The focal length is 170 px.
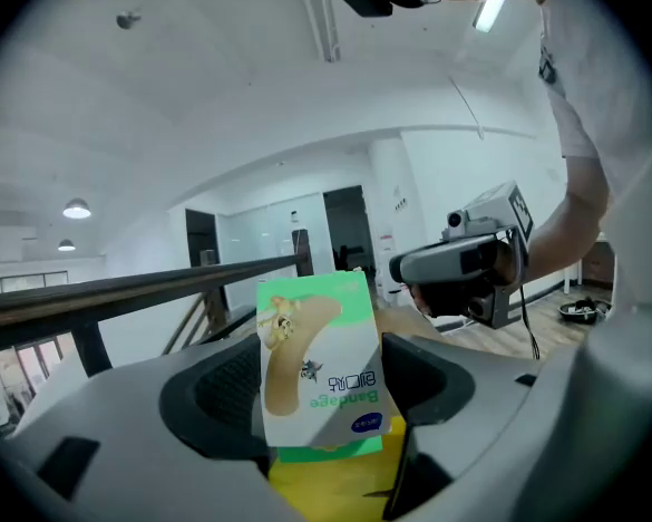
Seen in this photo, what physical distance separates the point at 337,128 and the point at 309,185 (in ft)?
7.619

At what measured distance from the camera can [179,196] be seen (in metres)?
2.097

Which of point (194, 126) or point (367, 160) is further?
point (367, 160)

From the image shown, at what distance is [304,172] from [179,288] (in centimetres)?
419.9

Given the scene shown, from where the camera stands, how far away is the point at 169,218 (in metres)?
2.467

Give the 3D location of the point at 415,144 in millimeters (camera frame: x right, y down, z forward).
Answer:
(1101, -1421, 1682)

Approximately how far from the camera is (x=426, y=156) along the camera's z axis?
1687 millimetres

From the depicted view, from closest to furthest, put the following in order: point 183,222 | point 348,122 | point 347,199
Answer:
point 348,122, point 183,222, point 347,199

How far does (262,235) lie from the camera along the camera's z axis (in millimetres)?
4138

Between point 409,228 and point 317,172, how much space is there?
2766mm

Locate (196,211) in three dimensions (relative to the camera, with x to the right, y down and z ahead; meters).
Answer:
(-2.882, -1.099, 3.121)

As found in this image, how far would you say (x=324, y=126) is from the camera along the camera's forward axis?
1720mm

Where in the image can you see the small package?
[319,355]

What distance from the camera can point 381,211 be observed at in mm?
3902

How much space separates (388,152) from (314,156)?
2.126 metres

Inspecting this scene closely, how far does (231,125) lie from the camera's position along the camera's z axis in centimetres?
183.8

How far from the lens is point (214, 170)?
1947mm

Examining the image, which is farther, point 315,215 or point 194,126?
point 315,215

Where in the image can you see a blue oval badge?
(367, 424)
